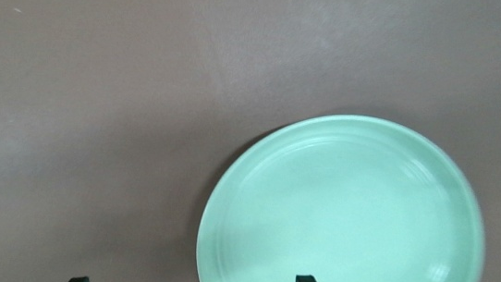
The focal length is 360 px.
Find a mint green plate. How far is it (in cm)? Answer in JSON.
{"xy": [350, 202], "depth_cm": 26.6}
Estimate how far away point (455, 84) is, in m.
0.253
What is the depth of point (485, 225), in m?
0.268
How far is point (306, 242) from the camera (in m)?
0.272
